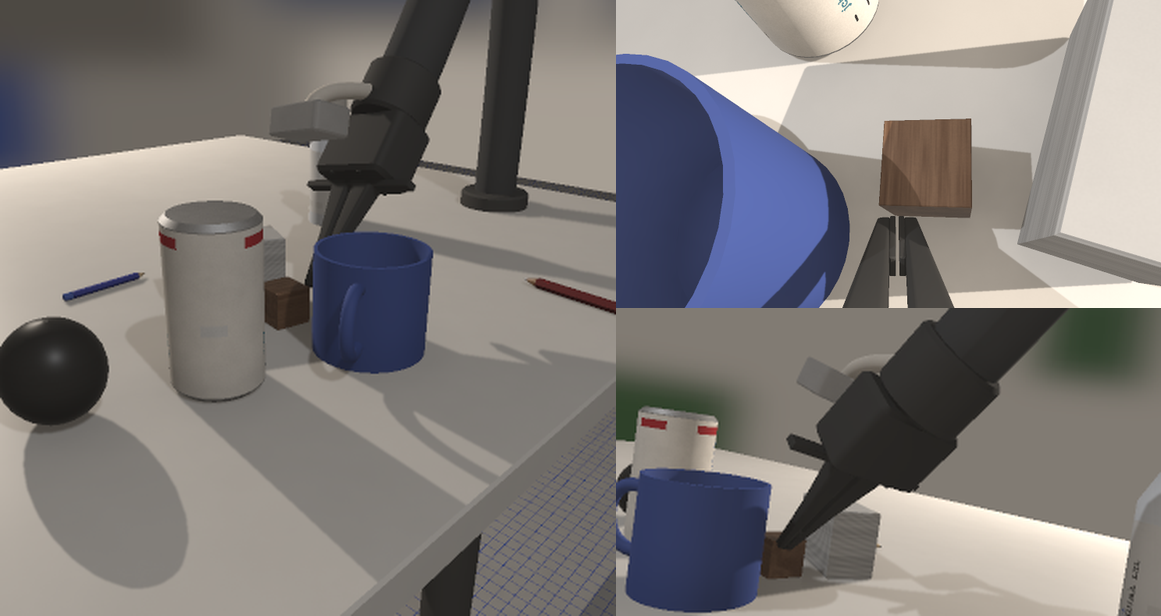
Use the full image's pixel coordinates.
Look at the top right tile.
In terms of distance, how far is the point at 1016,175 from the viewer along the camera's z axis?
0.462 ft

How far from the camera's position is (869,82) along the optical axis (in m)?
0.168

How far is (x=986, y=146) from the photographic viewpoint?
0.147 m

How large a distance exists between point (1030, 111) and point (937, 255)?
74mm

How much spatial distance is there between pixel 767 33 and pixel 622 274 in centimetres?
11.9

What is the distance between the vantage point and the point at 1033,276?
12.8 cm

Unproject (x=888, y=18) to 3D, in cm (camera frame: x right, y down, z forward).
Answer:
(0.0, -7.0, 17.7)

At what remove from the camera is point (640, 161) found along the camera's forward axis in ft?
0.443

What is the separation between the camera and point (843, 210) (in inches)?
5.72

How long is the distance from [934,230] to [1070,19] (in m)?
0.115

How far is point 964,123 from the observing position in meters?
0.119

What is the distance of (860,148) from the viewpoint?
0.159m

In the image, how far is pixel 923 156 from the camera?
4.66 inches

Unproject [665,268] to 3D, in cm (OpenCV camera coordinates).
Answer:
(-9.9, 5.1, 15.0)

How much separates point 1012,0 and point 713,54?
163 mm

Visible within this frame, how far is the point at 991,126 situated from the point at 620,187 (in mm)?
153

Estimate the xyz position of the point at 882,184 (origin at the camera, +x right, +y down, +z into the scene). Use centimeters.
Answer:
(-0.2, 1.1, 11.9)
